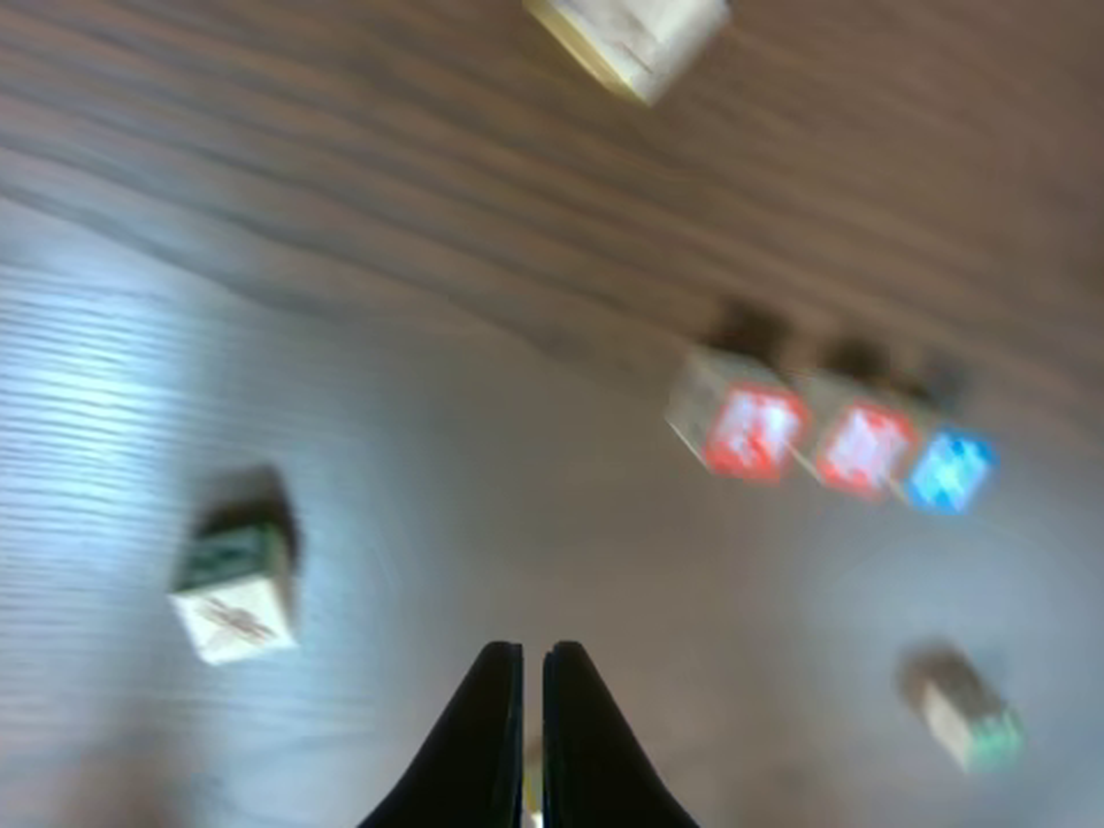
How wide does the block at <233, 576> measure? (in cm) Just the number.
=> 3.4
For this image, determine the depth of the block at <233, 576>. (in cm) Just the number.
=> 23.2
